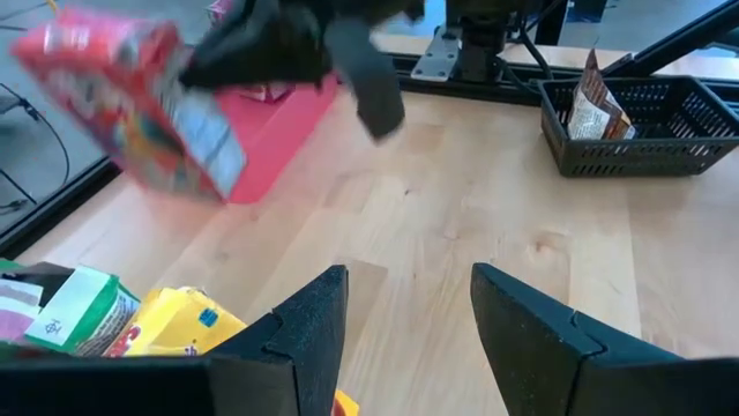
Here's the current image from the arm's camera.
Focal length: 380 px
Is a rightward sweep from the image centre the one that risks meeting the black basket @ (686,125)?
Yes.
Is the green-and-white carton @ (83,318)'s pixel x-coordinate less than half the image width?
Yes.
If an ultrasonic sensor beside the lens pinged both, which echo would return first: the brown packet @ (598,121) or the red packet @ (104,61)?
The red packet.
